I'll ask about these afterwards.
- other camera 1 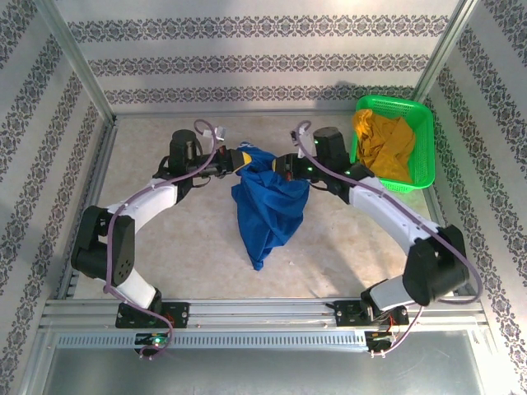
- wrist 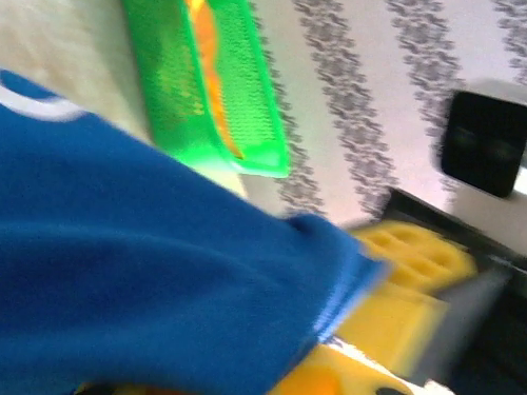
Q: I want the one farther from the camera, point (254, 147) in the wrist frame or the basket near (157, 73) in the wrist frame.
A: It's point (254, 147) in the wrist frame.
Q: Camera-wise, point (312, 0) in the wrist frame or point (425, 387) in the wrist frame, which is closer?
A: Point (425, 387) in the wrist frame is closer.
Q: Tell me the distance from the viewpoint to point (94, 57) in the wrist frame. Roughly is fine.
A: I'd estimate 427 mm.
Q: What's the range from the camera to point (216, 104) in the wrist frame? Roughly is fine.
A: Approximately 584 mm.
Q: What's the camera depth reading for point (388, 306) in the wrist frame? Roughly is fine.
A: Its depth is about 147 mm.
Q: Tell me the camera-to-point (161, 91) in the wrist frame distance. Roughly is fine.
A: I'd say 468 mm.
